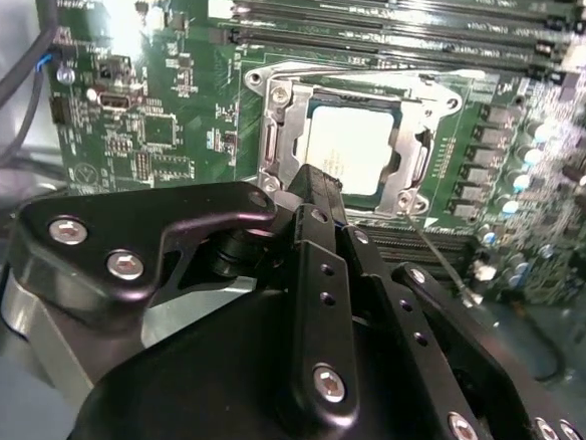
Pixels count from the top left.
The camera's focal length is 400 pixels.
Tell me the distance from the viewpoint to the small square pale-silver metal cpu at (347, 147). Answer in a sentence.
From the lens, the small square pale-silver metal cpu at (347, 147) is about 19.4 cm away.

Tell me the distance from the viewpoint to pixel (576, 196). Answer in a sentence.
From the lens, pixel (576, 196) is about 21.8 cm away.

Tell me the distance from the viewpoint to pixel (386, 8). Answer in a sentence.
From the lens, pixel (386, 8) is about 16.8 cm away.

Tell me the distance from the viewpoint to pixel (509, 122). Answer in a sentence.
From the lens, pixel (509, 122) is about 19.6 cm away.

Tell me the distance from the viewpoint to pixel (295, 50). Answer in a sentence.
From the lens, pixel (295, 50) is about 17.7 cm away.

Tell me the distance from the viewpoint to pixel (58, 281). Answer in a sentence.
From the lens, pixel (58, 281) is about 6.7 cm away.

